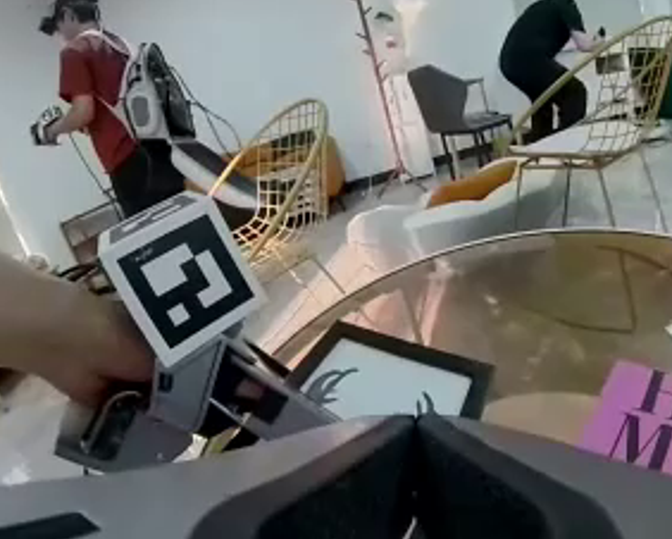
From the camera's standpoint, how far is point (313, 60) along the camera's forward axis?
9.288 feet

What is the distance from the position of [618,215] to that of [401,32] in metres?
2.35

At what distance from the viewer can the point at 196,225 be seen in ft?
0.61

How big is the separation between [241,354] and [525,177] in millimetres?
1097

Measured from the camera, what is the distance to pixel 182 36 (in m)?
2.86

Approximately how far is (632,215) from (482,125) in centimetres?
98.6

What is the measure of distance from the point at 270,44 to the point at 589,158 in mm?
2978

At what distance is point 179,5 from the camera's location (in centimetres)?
274.4

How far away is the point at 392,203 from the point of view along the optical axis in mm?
2501

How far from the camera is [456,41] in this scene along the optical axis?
2.57 meters

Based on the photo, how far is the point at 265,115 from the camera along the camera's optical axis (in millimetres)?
3083

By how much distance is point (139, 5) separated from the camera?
276.6 centimetres

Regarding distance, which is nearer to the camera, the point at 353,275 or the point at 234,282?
the point at 234,282

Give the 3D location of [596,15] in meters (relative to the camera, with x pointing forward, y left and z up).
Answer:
(2.275, -2.291, 2.341)

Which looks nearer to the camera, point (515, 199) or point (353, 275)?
point (515, 199)

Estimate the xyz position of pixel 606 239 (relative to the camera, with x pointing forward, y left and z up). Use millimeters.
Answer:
(382, -346, 34)

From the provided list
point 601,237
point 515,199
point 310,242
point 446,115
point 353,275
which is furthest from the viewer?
point 310,242

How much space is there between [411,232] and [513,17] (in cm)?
269.6

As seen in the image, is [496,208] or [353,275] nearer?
[496,208]

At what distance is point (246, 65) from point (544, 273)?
3230 millimetres

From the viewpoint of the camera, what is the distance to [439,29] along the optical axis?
2.55 m

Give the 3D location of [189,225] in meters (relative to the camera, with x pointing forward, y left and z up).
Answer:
(0.186, 0.076, 0.022)

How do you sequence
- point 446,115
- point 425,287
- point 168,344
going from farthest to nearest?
1. point 446,115
2. point 425,287
3. point 168,344
